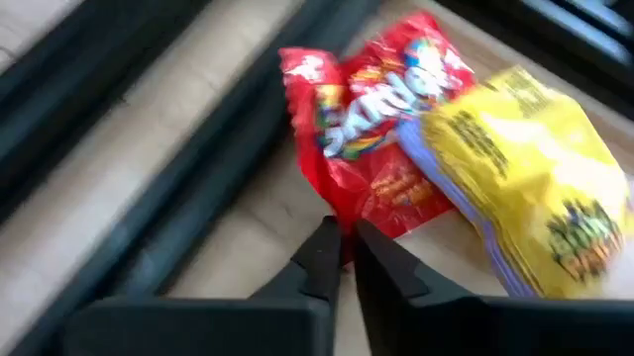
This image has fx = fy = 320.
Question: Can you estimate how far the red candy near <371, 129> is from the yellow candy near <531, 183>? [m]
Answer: It's about 0.047 m.

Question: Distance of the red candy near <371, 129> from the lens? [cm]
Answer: About 9.8 cm from the camera.

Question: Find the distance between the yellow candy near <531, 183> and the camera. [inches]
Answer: 3.4 in, roughly.

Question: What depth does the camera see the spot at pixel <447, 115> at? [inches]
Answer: Around 3.7 in.

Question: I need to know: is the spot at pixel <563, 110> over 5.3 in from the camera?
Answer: No

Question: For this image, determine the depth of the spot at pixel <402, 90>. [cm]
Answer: I'd say 10.2 cm.

